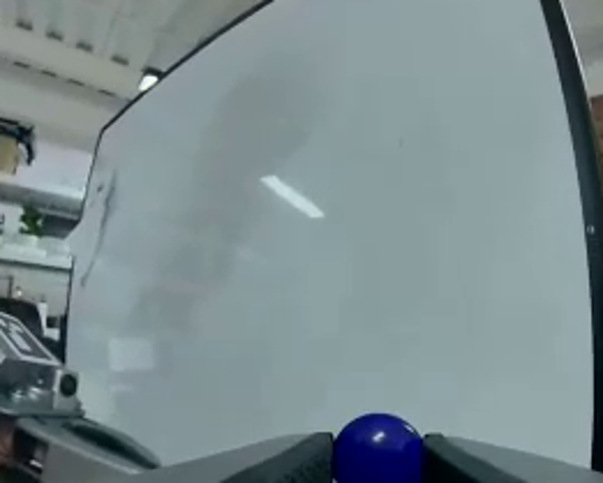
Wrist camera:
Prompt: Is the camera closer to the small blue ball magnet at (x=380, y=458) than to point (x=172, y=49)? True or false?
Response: true

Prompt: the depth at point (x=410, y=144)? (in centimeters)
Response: 32.8 centimeters

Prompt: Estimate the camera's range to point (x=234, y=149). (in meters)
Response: 0.536 meters

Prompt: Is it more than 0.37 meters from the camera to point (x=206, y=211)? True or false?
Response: true

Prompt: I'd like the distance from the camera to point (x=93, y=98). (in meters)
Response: 2.884 meters

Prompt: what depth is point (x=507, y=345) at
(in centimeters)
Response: 22.7 centimeters

